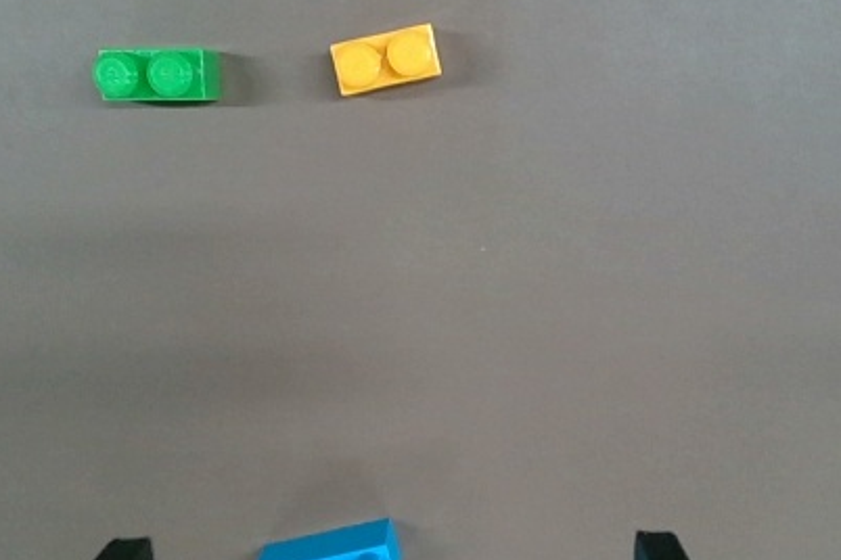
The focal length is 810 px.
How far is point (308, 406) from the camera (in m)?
0.566
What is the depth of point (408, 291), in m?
0.553
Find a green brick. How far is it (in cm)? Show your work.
Position in the image: (130, 76)
Edges: (95, 75), (220, 75)
Size in pixels = 220 - 95 = 125 px
True size ≈ 7.4 cm
Distance from the camera = focal length × true size / size in pixels = 810 × 7.4 / 125 = 48.0 cm
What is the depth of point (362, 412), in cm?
56.7
